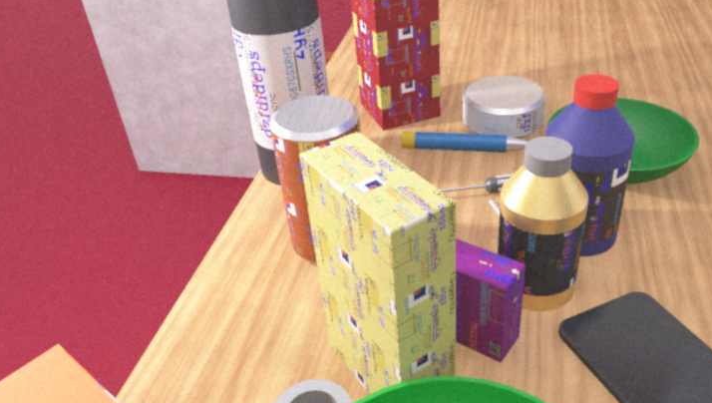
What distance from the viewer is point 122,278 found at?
196.9 centimetres

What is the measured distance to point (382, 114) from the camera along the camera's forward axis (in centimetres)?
68.3

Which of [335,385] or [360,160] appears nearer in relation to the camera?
[360,160]

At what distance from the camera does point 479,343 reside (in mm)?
434

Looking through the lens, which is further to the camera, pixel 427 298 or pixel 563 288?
pixel 563 288

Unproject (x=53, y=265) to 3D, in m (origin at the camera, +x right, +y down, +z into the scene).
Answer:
(-0.929, 0.198, 2.048)

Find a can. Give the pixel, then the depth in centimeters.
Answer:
(504, 106), 64.5 centimeters

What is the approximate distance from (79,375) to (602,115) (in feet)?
1.19

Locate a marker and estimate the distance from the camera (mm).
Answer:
(461, 142), 639 mm

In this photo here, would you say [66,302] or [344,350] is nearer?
[344,350]

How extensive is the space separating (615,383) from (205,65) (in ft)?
6.28

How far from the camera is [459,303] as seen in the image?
1.397ft

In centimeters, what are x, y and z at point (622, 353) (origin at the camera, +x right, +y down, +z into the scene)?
(17.3, 9.9, 41.9)

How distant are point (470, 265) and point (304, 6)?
26.1cm

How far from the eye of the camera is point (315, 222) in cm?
38.5

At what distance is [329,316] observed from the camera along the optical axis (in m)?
0.43

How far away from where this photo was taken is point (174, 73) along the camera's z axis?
2.17m

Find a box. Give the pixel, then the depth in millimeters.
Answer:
(382,262), 322 millimeters

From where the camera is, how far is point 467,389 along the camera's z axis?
0.36 metres

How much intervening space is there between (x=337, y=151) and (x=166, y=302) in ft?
5.33
